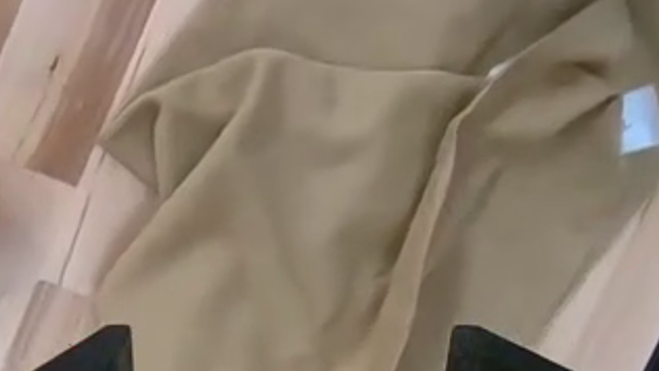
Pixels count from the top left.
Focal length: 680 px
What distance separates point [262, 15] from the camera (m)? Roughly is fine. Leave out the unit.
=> 0.28
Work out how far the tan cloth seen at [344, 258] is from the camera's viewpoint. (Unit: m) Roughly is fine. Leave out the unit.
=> 0.28
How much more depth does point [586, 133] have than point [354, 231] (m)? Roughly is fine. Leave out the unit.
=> 0.05
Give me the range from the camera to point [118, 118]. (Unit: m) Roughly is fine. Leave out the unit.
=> 0.26
